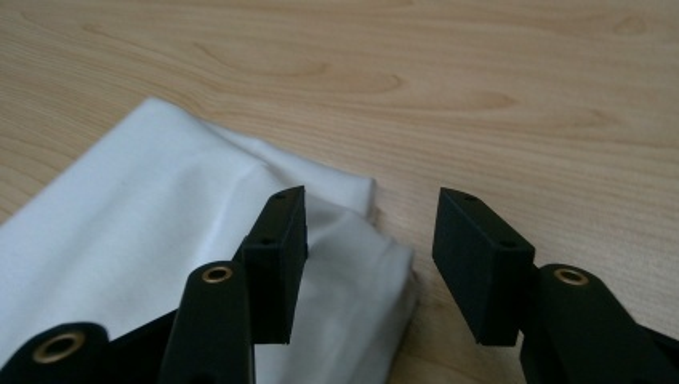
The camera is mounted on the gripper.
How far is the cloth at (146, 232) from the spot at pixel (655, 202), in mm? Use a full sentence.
As the crow flies, the cloth at (146, 232) to the spot at pixel (655, 202) is 160 mm.

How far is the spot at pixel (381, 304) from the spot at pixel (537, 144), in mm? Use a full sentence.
As the crow flies, the spot at pixel (381, 304) to the spot at pixel (537, 144) is 96 mm.

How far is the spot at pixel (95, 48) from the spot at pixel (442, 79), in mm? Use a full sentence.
As the crow flies, the spot at pixel (95, 48) to the spot at pixel (442, 79) is 240 mm.

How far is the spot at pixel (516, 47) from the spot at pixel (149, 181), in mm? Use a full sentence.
As the crow flies, the spot at pixel (516, 47) to the spot at pixel (149, 181) is 167 mm.

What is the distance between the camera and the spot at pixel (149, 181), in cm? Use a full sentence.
The spot at pixel (149, 181) sits 10.5 cm from the camera.

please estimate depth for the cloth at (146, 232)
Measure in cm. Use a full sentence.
The depth of the cloth at (146, 232) is 9.3 cm.

